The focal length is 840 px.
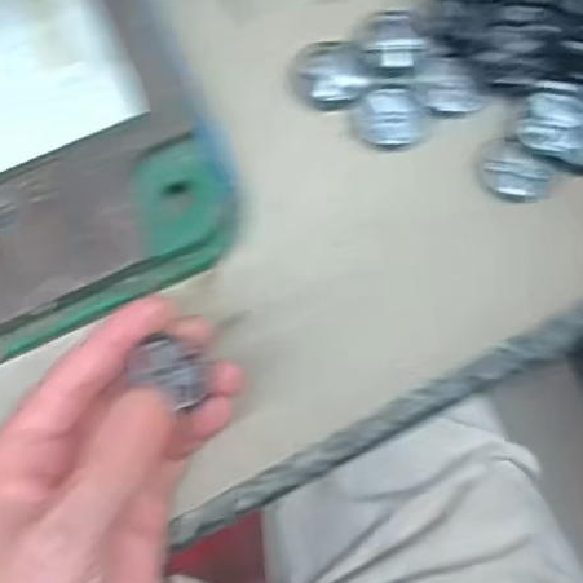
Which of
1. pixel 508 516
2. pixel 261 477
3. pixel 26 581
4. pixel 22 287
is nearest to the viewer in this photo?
pixel 26 581

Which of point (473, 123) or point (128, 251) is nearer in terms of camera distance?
point (128, 251)

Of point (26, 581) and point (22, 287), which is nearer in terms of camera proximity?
point (26, 581)

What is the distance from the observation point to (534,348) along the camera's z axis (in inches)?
13.65

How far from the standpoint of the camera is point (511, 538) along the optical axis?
1.621 ft

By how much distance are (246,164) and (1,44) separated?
0.350 feet

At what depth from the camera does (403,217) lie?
1.138ft

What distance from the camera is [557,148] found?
34.8 centimetres

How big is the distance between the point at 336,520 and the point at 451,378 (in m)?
0.21

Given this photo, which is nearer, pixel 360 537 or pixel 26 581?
pixel 26 581

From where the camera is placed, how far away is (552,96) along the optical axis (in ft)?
1.15

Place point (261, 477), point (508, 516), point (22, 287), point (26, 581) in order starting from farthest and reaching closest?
point (508, 516), point (261, 477), point (22, 287), point (26, 581)

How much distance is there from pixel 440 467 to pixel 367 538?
5.9 cm

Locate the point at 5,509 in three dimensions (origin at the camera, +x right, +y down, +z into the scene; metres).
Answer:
(-0.090, 0.069, 0.262)

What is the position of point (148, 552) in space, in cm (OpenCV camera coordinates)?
(-4.9, 8.9, 28.9)

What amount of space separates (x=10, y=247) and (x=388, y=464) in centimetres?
31.0

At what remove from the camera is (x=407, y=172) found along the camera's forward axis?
345 millimetres

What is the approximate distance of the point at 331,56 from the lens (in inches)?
13.41

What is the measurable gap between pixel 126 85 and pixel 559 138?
178mm

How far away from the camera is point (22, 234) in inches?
10.84

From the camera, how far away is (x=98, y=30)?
27.8 cm

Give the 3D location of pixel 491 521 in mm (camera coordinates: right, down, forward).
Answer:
(113, 131, 499)

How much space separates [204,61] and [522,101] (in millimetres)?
131
